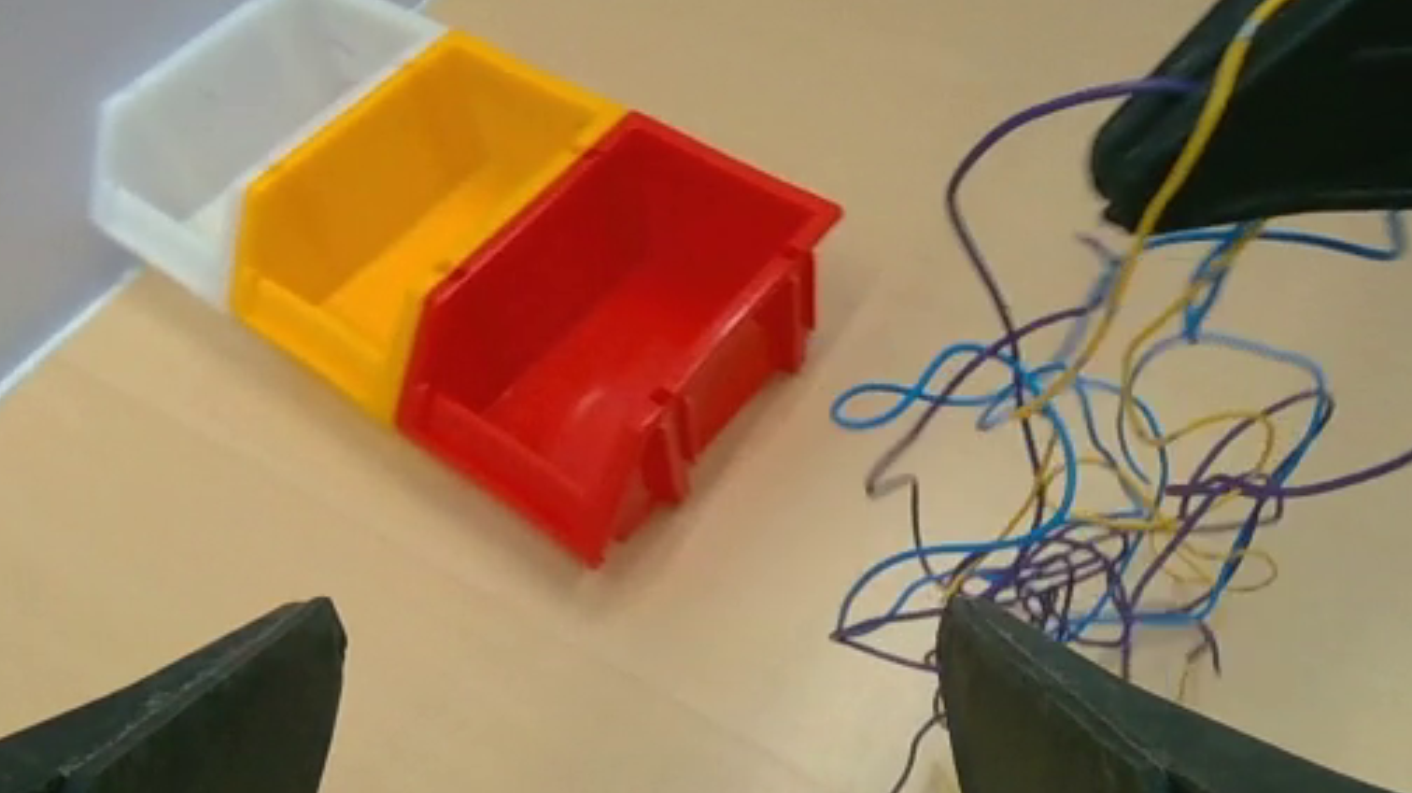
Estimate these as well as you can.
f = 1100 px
**Question:** Does the red bin at (x=606, y=332) measure wider than 50 millimeters? Return a boolean.
**Answer:** True

**Question:** Left or right: which way does the white bin at (x=270, y=71) travel to reach the red bin at (x=606, y=332) in this shot?
**Answer:** Right

**Question:** To bring the white bin at (x=270, y=71) over to the red bin at (x=606, y=332), does the robot need to move it down or up in the image?
**Answer:** Down

**Question:** From the red bin at (x=606, y=332) to the yellow bin at (x=396, y=191): what is the 3D move in camera-relative left/right, up/down and forward/back? Answer in millimeters.
**Answer:** 111 millimeters left, 77 millimeters up, 28 millimeters forward

